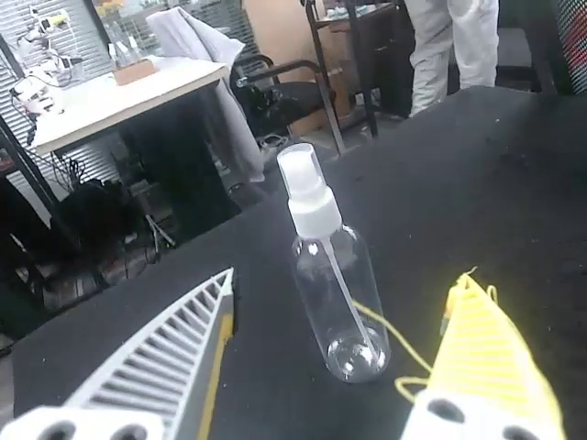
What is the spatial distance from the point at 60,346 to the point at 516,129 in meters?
0.504

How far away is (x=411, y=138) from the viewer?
20.21 inches

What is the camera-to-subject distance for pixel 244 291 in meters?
0.360

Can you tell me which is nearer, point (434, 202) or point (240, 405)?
point (240, 405)

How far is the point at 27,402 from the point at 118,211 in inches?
58.72

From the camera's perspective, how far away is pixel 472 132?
47.7 centimetres

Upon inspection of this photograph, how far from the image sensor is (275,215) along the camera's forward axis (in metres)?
0.459

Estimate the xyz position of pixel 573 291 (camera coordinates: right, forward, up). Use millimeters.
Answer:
(178, 256, -46)

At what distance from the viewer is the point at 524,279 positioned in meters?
0.276

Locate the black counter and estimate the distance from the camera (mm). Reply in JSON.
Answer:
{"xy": [515, 183], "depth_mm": 369}

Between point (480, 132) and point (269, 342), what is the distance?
341 millimetres

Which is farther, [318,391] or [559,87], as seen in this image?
[559,87]

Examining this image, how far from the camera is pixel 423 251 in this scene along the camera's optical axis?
331 millimetres

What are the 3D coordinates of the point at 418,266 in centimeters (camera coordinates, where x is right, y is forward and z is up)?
(10.3, 31.8, -3.9)

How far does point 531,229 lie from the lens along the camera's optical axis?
31.3 cm

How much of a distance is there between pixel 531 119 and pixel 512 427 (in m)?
0.465

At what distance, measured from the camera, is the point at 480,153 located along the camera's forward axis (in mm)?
431

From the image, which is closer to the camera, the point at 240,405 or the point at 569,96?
the point at 240,405
